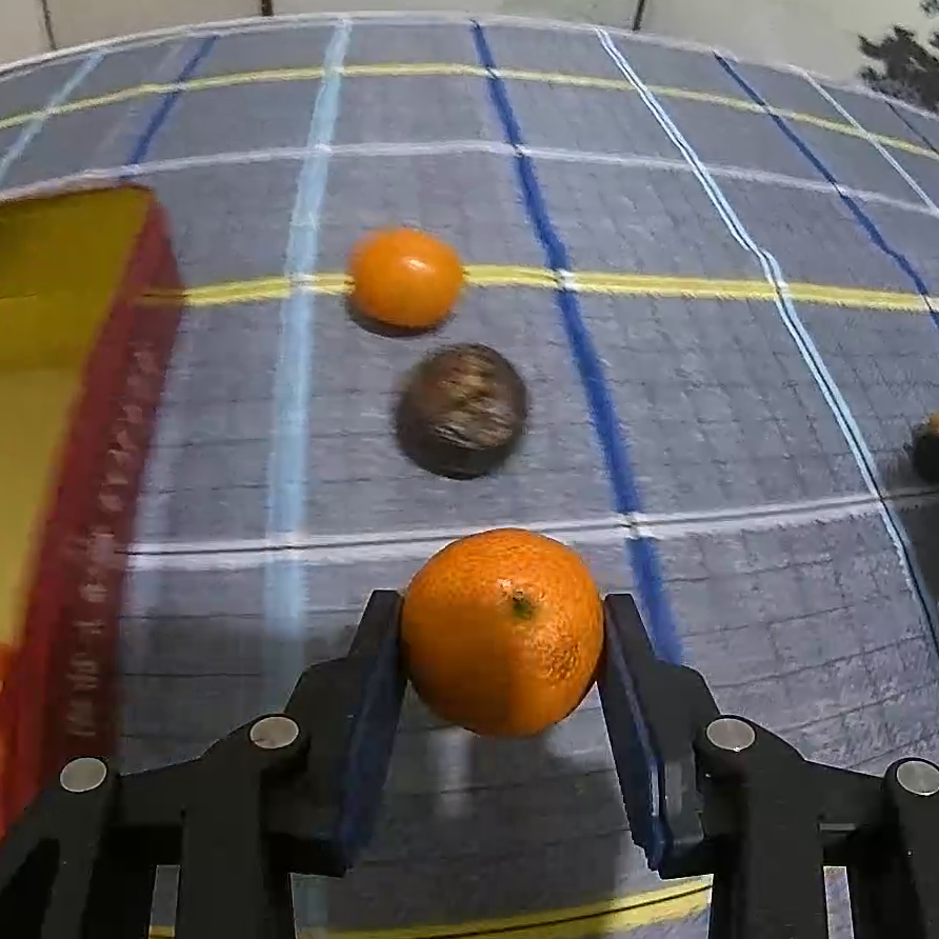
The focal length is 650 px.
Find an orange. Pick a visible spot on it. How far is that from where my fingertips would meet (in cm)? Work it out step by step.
Where the fingertips would meet: at (496, 609), depth ≈ 13.1 cm
Orange: at (501, 631), depth ≈ 9.9 cm
Ahead = object depth - fingertip depth = 9.9 - 13.1 = -3.2 cm
Right of the fingertips ≈ 0.1 cm
Down from the fingertips ≈ -0.5 cm
Straight-line distance = sqrt(ahead^2 + right^2 + down^2) = sqrt((-3.2)^2 + 0.1^2 + (-0.5)^2) = 3.2 cm
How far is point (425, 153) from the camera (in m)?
0.302
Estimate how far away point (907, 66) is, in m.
0.673
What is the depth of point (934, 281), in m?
0.306
